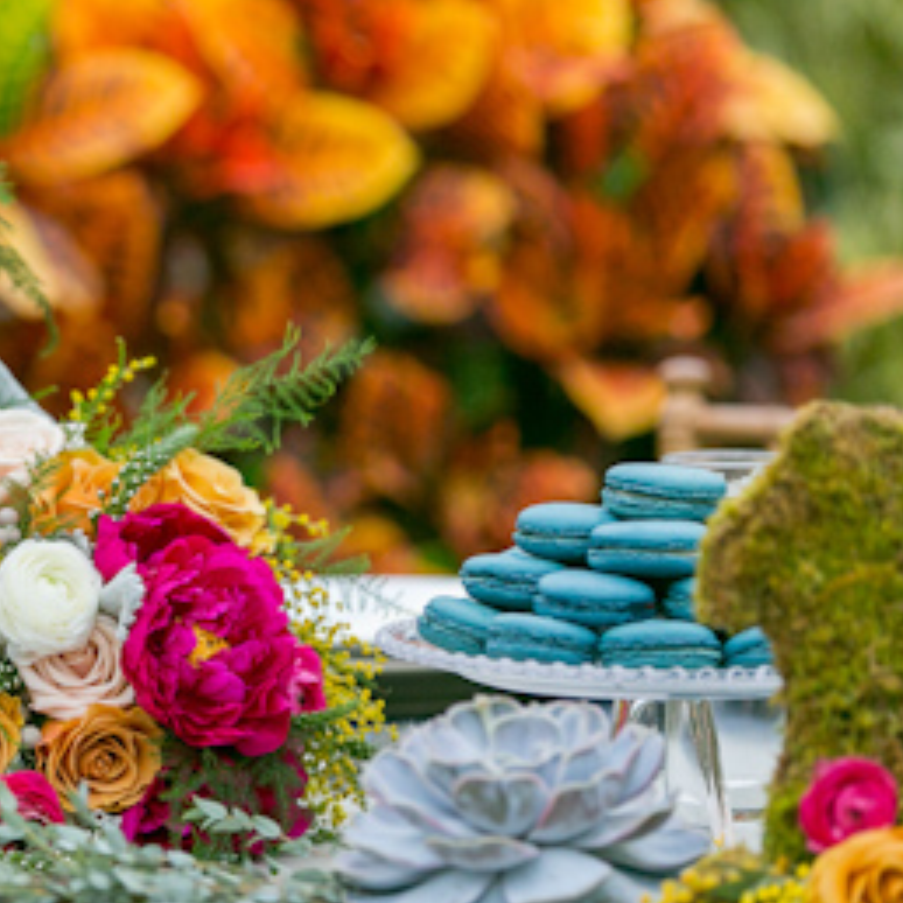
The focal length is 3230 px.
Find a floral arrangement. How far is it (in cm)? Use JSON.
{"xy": [47, 628], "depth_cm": 150.4}
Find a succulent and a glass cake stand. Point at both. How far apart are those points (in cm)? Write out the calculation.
Succulent: at (512, 841), depth ≈ 131.2 cm
Glass cake stand: at (631, 691), depth ≈ 151.9 cm
Offset across the image ≈ 10.3 cm
Depth offset = 151.9 − 131.2 = 20.7 cm
Distance = √(offset across the image² + depth offset²) = √(10.3² + 20.7²) = 23.1 cm
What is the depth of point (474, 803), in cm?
131.3
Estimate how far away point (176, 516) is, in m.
1.565
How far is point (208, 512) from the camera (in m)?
1.609
